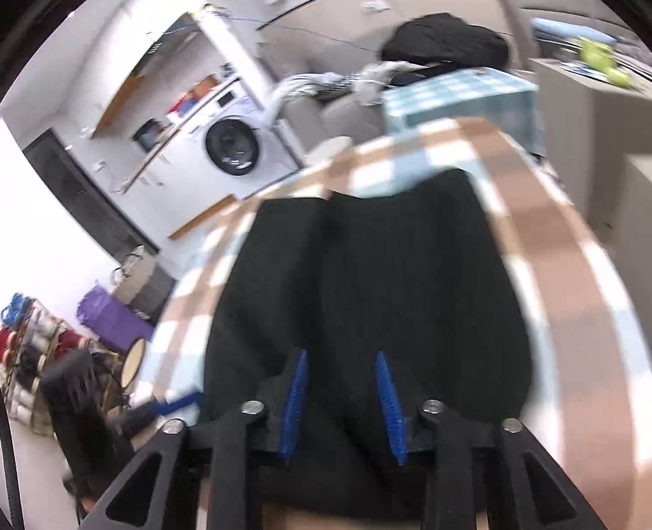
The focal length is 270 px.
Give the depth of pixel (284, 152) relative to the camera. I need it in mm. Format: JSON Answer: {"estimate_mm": 1994}
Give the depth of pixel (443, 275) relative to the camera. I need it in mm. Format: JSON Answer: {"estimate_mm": 220}
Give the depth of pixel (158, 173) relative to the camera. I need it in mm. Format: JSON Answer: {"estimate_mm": 2216}
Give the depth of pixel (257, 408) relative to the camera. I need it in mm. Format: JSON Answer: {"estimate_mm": 77}
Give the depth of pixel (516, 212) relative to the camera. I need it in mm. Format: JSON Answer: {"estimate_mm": 233}
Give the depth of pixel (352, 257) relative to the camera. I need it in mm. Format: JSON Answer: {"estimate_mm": 284}
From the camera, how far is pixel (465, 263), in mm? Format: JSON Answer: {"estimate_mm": 211}
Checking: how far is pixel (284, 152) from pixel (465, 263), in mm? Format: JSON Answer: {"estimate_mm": 2046}
